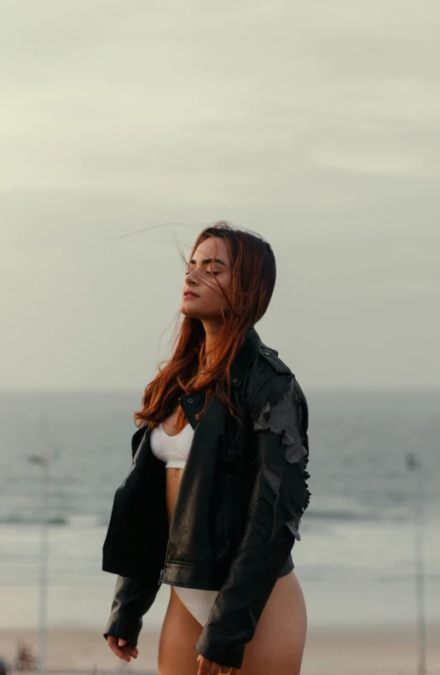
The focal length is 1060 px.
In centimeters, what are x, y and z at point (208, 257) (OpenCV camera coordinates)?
(-3, -22, 295)

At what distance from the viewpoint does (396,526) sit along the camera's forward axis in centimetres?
3784

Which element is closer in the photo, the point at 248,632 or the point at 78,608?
the point at 248,632

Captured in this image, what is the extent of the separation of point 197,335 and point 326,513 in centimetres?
3774

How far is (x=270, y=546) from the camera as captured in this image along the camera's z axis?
8.70ft

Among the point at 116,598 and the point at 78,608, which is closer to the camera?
the point at 116,598

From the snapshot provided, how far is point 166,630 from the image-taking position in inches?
114

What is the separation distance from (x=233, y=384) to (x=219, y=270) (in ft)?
1.09

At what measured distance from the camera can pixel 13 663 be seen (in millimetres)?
17641

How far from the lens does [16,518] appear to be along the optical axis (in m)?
39.5

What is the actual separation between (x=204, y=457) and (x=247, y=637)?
0.46 meters

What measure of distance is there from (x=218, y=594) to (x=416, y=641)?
19861 mm

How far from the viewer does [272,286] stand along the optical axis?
2.95m

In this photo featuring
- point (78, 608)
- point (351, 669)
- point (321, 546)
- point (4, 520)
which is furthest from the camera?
point (4, 520)

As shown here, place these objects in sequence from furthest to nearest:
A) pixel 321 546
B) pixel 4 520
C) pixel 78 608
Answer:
pixel 4 520 → pixel 321 546 → pixel 78 608

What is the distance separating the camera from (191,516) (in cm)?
271

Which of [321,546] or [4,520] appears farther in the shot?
[4,520]

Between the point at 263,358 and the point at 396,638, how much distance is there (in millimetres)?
20023

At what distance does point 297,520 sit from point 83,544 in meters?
31.1

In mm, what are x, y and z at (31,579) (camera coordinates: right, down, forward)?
(-4858, 6229, 27328)

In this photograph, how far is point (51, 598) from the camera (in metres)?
25.5

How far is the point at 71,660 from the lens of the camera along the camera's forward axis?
19812mm

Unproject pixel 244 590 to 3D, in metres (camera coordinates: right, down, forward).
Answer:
(0.06, 0.62, 2.60)
